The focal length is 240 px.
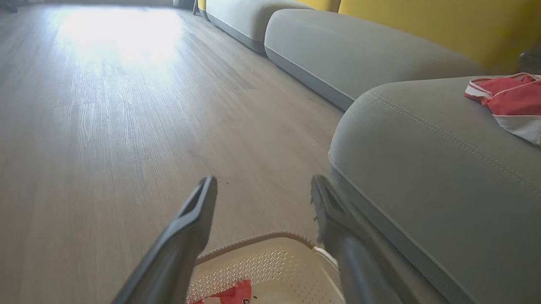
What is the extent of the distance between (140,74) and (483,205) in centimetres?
148.0

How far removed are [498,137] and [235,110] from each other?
91.6 cm

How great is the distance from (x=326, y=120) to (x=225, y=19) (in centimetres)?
150.0

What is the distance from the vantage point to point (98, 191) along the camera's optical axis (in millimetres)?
645

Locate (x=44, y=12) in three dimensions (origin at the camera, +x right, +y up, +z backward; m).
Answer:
(-2.054, 1.275, -2.056)

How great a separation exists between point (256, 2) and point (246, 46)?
0.35m

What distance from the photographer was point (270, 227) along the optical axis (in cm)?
62.6

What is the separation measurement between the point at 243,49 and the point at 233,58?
0.23 metres

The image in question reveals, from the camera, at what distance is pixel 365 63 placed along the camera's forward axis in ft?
3.32

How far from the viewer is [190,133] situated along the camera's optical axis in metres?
0.92

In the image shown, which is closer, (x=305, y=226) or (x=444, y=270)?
(x=444, y=270)

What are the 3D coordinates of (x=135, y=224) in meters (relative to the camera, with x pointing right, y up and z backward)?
(-0.337, -0.181, -0.583)

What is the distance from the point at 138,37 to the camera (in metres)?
1.79

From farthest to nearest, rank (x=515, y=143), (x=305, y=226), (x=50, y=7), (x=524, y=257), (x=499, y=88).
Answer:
(x=50, y=7) → (x=305, y=226) → (x=499, y=88) → (x=515, y=143) → (x=524, y=257)

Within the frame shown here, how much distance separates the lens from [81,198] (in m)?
0.62

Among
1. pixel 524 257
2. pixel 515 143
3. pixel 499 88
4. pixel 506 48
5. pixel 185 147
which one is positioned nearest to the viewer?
pixel 524 257

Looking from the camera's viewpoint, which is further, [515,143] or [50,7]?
[50,7]

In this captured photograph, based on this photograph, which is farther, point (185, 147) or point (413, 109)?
point (185, 147)

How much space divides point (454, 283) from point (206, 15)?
2817 mm

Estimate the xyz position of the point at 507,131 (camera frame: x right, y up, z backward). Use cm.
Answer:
(43.1, 3.8, -41.5)

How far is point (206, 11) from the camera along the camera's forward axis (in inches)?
95.99

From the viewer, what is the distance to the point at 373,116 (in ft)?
1.81

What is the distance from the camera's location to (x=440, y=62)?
898 mm
